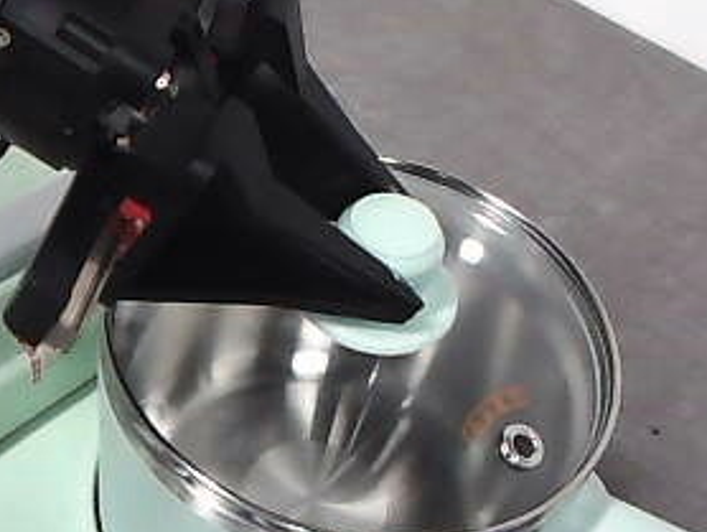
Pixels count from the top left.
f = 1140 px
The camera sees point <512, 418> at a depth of 34 centimetres.
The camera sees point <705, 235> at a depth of 65 centimetres.
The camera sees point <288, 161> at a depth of 33 centimetres.
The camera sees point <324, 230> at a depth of 30 centimetres.
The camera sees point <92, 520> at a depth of 38 centimetres.
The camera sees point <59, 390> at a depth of 41 centimetres.
